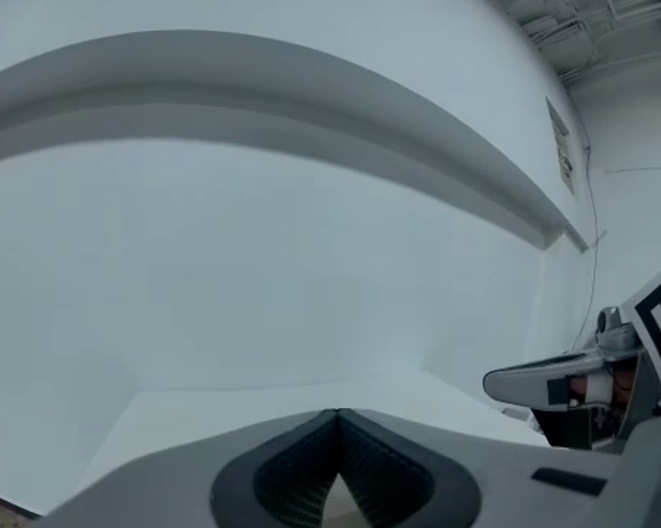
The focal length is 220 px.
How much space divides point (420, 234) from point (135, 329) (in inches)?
30.78

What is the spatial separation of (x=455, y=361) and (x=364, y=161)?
74.9 centimetres

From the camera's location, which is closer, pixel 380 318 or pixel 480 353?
pixel 380 318

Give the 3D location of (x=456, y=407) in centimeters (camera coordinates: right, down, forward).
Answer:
(31.0, 33.7, 41.8)

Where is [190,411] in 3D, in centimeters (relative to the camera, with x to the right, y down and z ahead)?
(-28.2, 28.1, 33.4)

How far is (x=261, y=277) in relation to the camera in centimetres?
48.5

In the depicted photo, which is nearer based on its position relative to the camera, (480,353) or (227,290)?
(227,290)

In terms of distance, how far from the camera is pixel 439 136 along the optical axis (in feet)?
2.002

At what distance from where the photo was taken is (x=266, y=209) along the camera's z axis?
49.7cm

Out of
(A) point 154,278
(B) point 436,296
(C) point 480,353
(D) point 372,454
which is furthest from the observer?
(C) point 480,353

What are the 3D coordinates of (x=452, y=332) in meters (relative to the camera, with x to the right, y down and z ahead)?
(0.434, 0.232, 0.694)

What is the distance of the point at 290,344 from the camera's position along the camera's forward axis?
19.71 inches

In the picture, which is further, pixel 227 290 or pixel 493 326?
pixel 493 326

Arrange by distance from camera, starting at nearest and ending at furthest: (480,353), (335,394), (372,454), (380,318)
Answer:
(372,454) → (335,394) → (380,318) → (480,353)

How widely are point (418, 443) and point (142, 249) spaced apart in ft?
1.839

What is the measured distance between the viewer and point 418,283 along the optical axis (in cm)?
64.0

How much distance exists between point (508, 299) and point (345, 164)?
905mm

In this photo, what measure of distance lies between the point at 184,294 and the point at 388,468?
19.67 inches

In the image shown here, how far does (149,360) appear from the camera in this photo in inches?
15.19

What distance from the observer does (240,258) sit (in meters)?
0.473

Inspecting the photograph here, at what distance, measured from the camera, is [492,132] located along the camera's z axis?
1.864ft

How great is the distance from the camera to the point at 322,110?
553mm

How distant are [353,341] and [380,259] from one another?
23.4 centimetres
